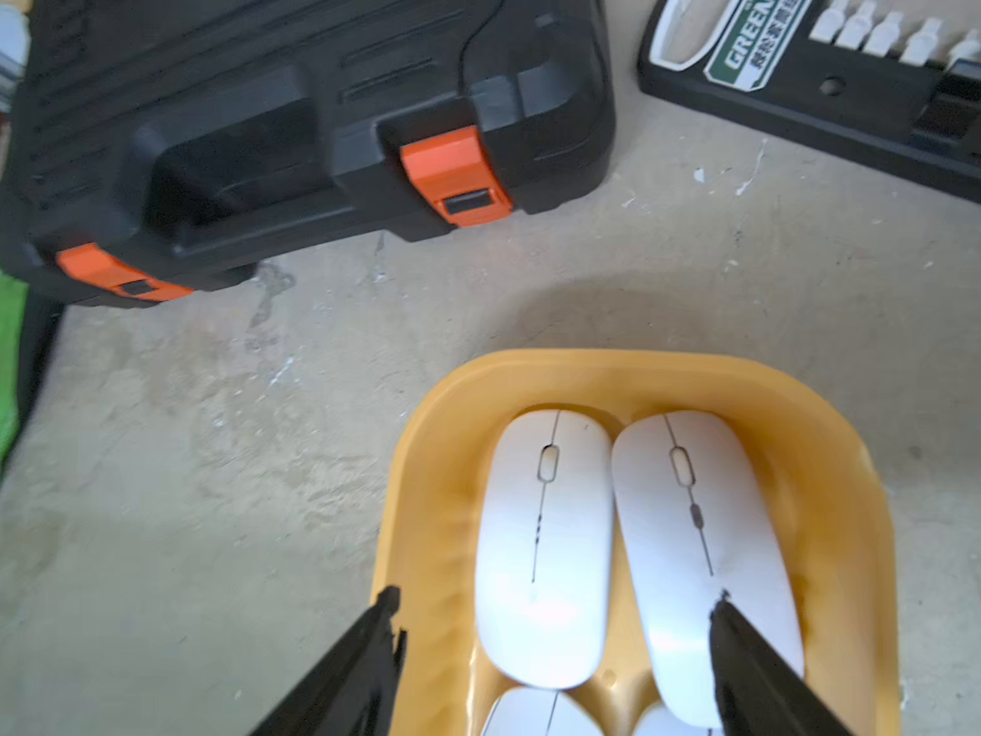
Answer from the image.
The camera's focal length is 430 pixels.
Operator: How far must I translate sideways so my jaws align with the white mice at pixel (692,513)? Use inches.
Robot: 2.2in right.
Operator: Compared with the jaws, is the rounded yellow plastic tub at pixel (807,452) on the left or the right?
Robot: Right.
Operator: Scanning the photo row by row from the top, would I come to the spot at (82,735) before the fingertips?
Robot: No.
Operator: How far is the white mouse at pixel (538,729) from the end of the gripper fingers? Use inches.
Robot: 4.5in.
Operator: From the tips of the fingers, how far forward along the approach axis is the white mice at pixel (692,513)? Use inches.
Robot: 2.6in.
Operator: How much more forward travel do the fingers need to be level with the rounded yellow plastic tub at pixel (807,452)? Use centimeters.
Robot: 6.3cm.
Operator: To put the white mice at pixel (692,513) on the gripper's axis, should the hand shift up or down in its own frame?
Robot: Down.
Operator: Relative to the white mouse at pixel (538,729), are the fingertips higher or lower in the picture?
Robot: Higher.
